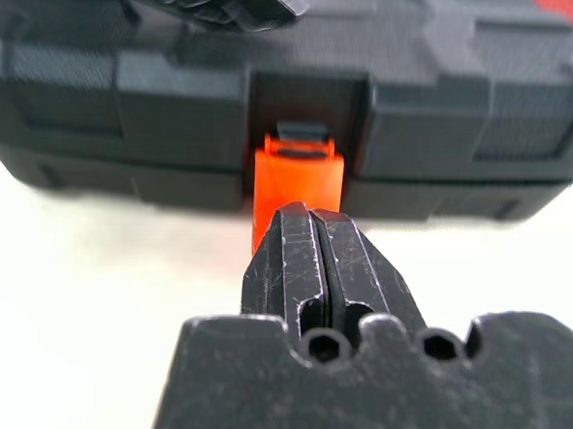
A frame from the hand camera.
Prompt: Report the depth value at the orange latch @ (298, 190). Use m. Format: JSON
Response: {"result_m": 0.108}

Prompt: Report the depth value at the point at (0, 261). Use m. Format: JSON
Response: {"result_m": 0.135}

Prompt: Report the depth value at the point at (112, 198). Use m. Format: JSON
Response: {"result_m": 0.159}

Prompt: Report the depth value at the point at (87, 182). Use m. Format: JSON
Response: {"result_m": 0.149}

Prompt: Report the depth value at the point at (492, 171). Use m. Format: JSON
Response: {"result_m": 0.135}

Prompt: Report the depth value at the point at (462, 166). Use m. Format: JSON
Response: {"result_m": 0.133}

Prompt: So how far away from us is the point at (421, 161) in this picture? Use m. Format: JSON
Response: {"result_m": 0.130}

